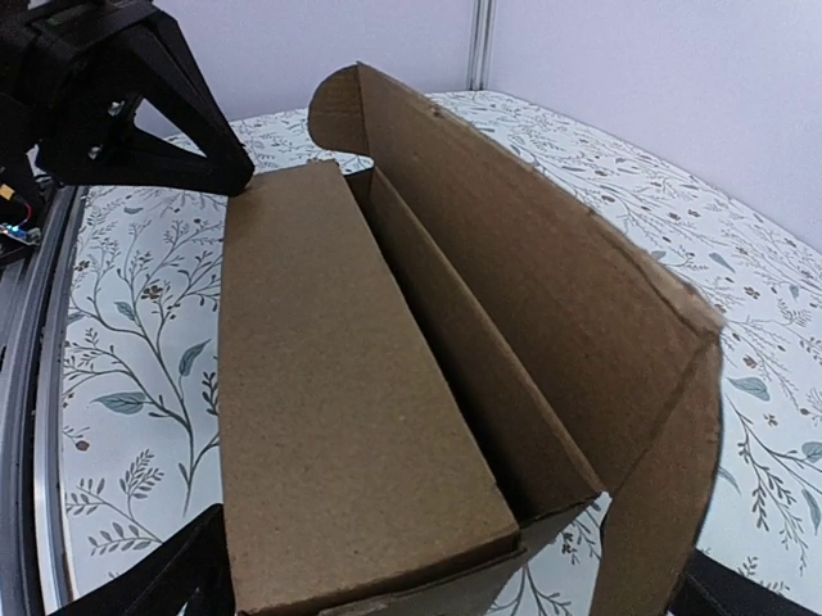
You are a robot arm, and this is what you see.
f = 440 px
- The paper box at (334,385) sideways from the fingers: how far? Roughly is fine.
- Left: 2 centimetres
